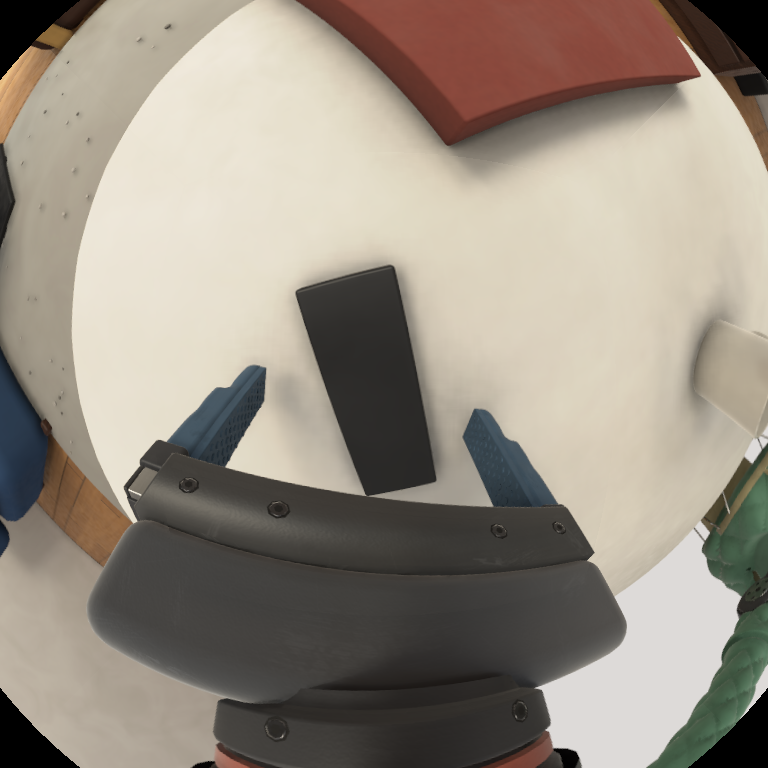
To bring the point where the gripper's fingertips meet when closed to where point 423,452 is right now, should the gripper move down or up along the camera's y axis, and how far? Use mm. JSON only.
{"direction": "down", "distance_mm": 31}

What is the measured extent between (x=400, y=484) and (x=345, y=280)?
131 millimetres

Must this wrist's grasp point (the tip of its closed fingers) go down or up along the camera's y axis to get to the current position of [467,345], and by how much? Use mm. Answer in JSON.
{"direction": "up", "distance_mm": 33}

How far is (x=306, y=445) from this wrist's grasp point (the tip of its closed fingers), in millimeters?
62

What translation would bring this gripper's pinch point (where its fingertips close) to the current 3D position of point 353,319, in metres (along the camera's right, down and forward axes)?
(-0.008, -0.042, -0.011)

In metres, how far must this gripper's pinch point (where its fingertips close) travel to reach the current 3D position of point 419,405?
0.029

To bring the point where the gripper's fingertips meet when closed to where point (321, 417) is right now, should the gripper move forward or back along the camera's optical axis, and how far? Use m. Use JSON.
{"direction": "forward", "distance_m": 0.025}

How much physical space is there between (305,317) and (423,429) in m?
0.091

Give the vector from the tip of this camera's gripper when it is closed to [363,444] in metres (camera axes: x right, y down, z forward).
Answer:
(-0.005, 0.025, 0.020)

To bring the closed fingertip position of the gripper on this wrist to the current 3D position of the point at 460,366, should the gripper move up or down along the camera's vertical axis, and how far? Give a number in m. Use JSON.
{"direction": "up", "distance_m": 0.021}

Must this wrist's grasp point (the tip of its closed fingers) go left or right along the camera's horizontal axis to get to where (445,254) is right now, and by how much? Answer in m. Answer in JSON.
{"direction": "right", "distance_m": 0.039}

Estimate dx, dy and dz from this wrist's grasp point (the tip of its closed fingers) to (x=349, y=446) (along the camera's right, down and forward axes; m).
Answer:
(-0.014, 0.026, 0.020)

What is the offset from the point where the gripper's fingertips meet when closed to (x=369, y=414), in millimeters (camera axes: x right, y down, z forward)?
(-1, 6, 12)

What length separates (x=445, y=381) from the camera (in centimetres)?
17.1

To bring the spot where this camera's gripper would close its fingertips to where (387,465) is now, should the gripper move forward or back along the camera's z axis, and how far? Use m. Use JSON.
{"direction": "forward", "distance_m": 0.028}

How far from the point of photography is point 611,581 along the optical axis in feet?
1.289

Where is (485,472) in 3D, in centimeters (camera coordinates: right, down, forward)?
(4.8, 4.2, 12.9)

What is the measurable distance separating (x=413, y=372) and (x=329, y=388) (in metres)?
0.045

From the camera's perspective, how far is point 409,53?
0.067 meters

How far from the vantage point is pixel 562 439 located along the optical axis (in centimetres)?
19.7
